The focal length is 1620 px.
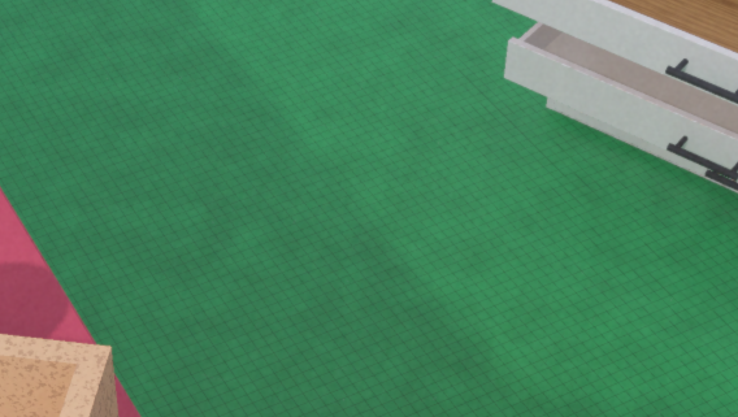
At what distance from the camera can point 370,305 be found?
7.386 feet

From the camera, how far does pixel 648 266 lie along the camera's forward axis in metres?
2.329

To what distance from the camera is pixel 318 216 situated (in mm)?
2384

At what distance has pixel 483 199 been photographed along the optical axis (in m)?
2.425

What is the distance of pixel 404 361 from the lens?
2176mm
